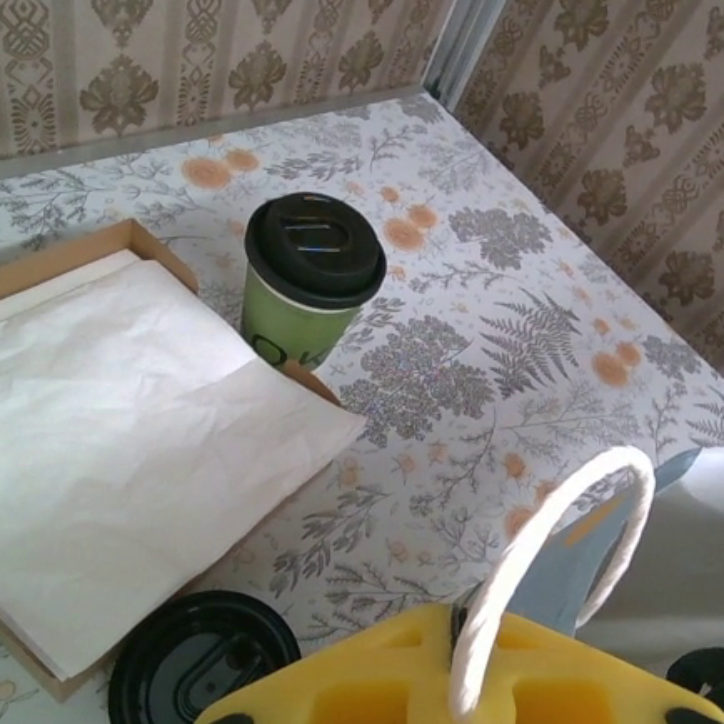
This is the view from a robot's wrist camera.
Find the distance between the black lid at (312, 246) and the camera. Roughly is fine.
approx. 39 cm
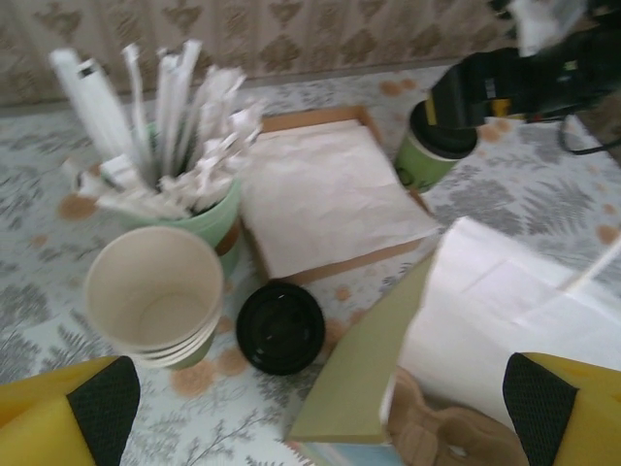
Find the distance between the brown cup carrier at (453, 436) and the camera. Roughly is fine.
approx. 36 cm
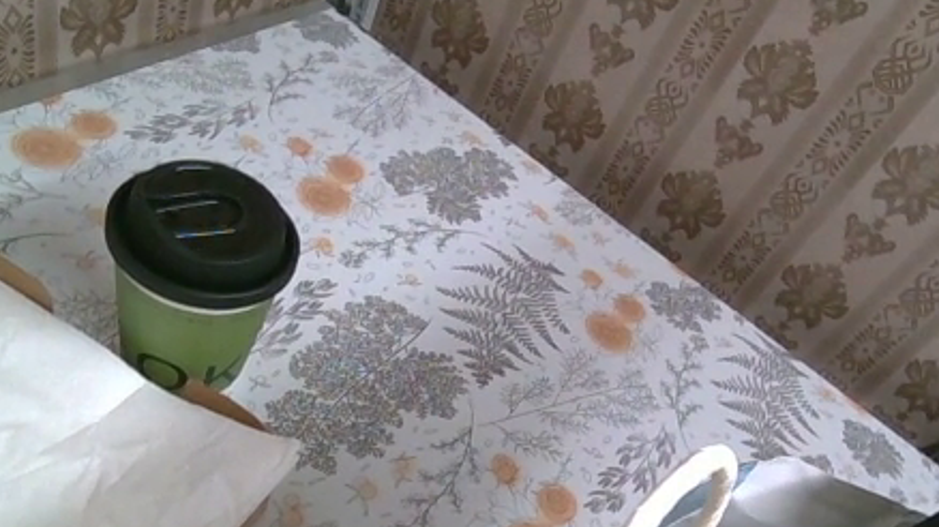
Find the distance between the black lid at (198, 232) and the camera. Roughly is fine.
approx. 38 cm
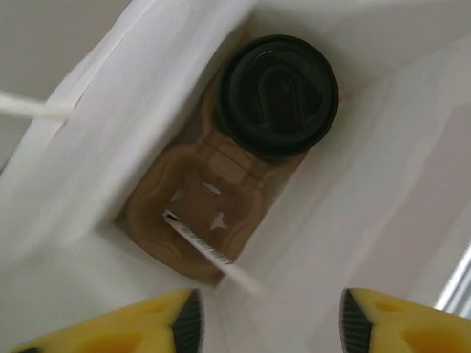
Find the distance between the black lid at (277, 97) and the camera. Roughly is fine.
approx. 26 cm
